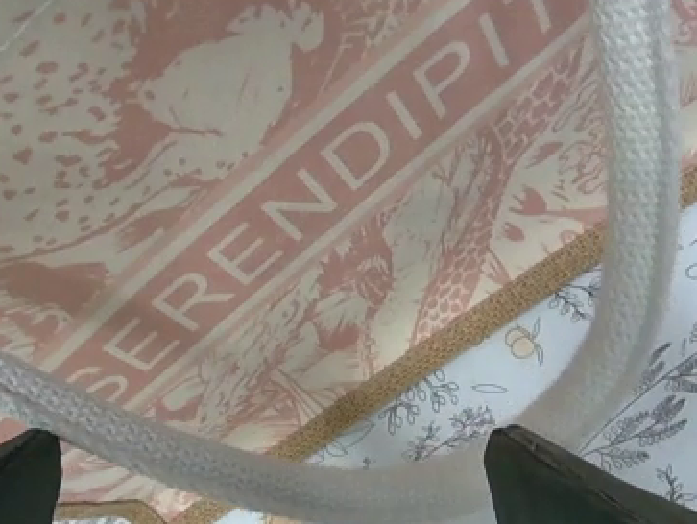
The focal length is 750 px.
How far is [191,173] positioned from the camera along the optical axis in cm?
19.5

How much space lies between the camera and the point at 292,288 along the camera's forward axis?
257mm

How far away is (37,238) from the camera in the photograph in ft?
0.59

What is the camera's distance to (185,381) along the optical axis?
0.26 metres

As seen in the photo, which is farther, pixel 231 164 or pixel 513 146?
pixel 513 146

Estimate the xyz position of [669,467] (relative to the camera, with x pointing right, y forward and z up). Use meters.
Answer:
(0.117, 0.278, -0.075)

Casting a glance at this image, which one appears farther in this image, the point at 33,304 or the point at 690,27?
the point at 690,27

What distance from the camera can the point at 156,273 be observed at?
0.704 ft

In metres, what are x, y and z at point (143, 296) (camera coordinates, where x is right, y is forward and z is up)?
(-0.061, 0.218, -0.010)

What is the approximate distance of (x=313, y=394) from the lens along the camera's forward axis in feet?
1.08

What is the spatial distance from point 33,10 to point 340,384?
0.22 meters

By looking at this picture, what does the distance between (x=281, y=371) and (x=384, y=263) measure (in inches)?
2.39

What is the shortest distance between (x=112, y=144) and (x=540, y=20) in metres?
0.12

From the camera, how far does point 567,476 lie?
0.383 ft

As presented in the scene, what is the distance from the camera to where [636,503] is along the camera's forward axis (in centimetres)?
10.7

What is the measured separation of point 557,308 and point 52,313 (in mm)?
202

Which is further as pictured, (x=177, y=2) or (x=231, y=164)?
(x=231, y=164)
